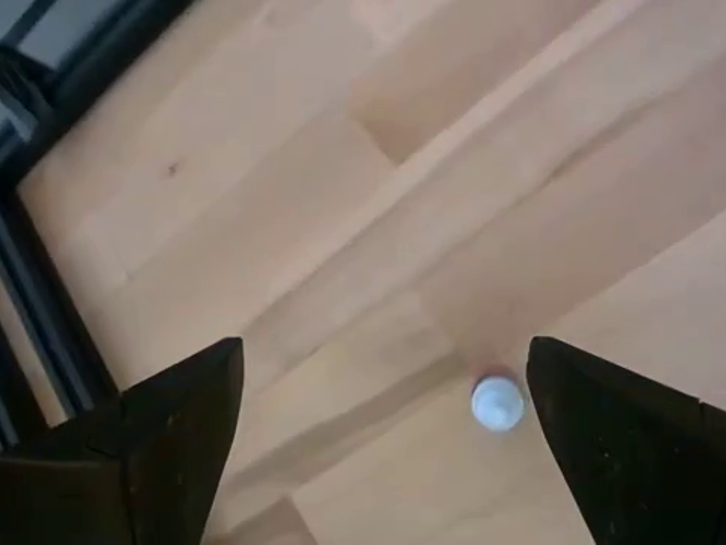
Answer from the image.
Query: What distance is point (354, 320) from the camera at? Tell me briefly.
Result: Looks like 0.226 m.
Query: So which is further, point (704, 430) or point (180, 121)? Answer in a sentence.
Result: Point (180, 121) is deeper.
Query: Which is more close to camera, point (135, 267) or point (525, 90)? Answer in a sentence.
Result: Point (525, 90) is closer.
